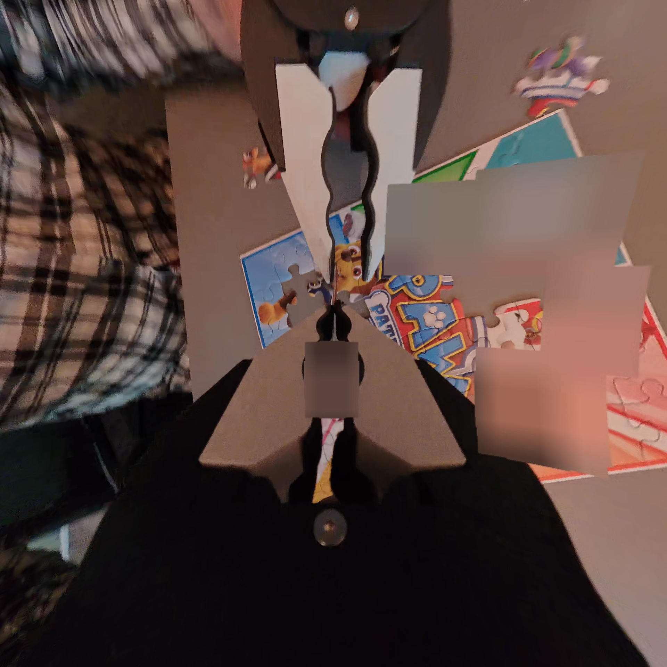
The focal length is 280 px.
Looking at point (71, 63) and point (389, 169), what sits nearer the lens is point (389, 169).
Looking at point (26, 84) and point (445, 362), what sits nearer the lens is point (445, 362).
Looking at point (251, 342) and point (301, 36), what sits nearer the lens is point (301, 36).
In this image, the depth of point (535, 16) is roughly 20 cm.
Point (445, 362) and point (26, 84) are 50 cm apart.
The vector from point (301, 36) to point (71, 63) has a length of 35 cm.
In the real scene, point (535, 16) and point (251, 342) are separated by 32 cm, point to point.
